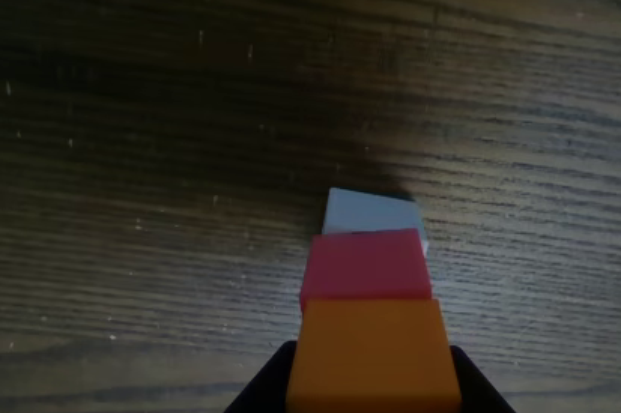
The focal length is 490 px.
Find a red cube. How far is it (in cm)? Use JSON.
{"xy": [364, 268], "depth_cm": 10.3}
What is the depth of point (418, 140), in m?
0.138
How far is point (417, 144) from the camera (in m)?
0.138
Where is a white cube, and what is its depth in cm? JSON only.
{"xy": [373, 212], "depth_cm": 13.6}
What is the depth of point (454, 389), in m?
0.072
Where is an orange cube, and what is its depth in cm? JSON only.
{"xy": [373, 388], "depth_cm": 7.2}
